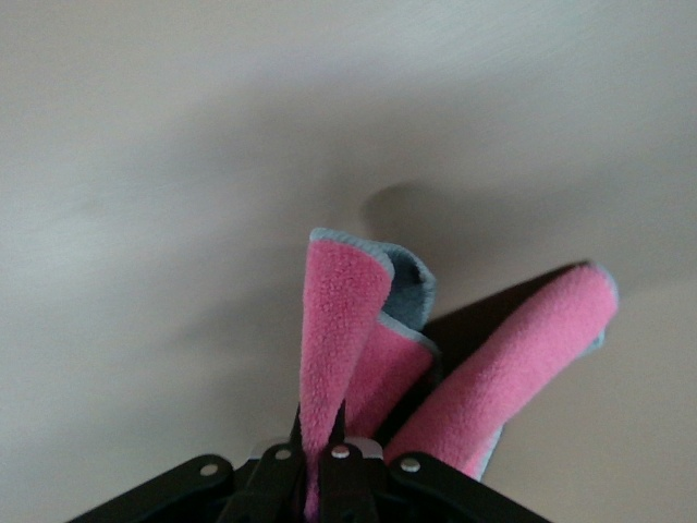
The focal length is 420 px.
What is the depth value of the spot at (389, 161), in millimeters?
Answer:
~175 mm
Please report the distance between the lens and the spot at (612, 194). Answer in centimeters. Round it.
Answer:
~17 cm
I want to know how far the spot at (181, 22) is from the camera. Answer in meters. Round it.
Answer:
~0.16 m
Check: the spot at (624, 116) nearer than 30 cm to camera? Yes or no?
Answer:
Yes
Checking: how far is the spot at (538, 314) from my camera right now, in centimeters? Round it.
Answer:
~18 cm
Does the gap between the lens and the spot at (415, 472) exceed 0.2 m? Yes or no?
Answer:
No
